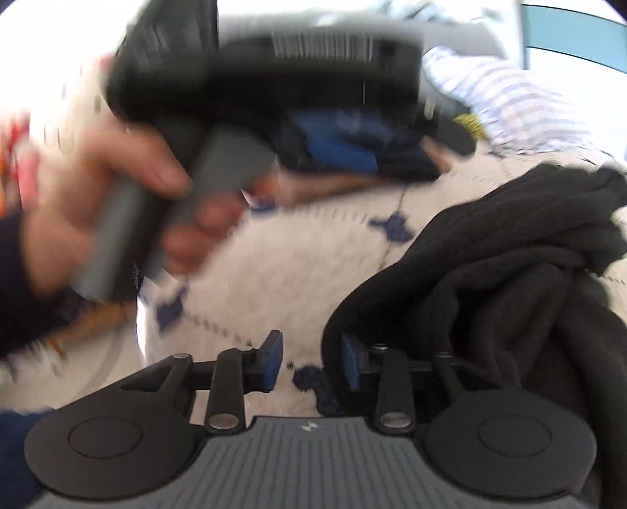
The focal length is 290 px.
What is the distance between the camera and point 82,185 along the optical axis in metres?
0.103

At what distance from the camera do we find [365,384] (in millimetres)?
87

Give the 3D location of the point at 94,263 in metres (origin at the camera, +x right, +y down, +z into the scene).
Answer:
(-0.109, -0.001, 0.118)

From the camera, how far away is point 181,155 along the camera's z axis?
11.6 cm

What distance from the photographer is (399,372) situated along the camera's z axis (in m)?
0.078

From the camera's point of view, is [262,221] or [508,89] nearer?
[262,221]

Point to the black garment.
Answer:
[509, 274]

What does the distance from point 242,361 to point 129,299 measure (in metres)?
0.085

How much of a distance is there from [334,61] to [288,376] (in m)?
0.204

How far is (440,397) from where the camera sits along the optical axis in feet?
0.225

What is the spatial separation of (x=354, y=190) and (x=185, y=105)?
368 millimetres

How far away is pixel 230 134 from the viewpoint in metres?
0.121

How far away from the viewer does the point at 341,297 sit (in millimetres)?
273

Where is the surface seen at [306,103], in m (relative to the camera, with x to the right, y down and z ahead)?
(-0.001, -0.062, 0.098)

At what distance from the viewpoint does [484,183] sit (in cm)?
44.0

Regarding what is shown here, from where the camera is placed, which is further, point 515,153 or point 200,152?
point 515,153

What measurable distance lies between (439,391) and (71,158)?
0.173 m

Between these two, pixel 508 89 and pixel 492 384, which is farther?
pixel 508 89
